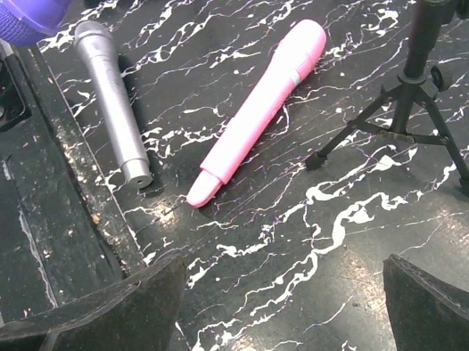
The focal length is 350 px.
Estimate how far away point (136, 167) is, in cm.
37.1
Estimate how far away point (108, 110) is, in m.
0.395
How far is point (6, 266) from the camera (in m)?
0.374
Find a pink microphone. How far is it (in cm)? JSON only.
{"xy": [300, 49], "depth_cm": 36.6}
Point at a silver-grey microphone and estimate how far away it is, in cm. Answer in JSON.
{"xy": [94, 39], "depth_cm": 42.1}
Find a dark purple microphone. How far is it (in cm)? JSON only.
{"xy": [28, 21], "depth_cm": 25.7}
